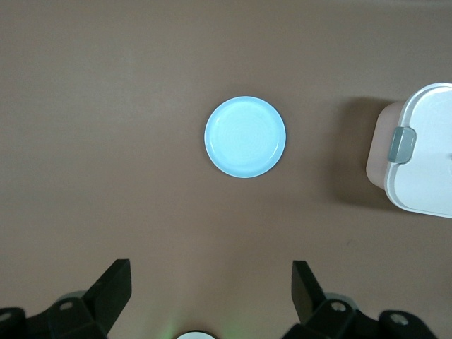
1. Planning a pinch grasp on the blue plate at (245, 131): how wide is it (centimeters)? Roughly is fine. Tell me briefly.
18 centimetres wide.
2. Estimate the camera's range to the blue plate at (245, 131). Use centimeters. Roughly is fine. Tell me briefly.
That's 64 centimetres.
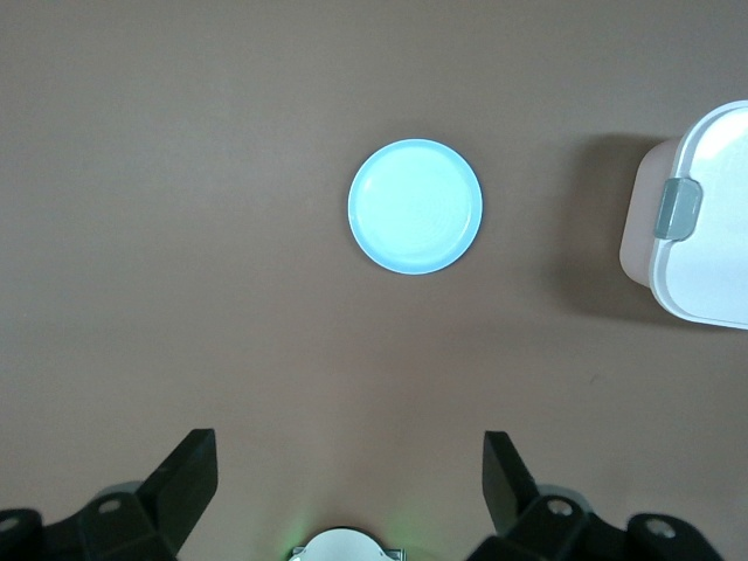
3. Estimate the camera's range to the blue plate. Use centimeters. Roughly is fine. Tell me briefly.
That's 64 centimetres.
